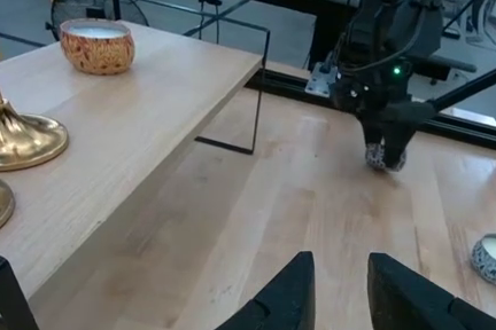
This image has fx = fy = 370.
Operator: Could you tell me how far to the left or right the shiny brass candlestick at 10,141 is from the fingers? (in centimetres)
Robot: 19.7 left
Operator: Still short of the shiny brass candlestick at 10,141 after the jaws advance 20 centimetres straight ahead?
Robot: Nope.
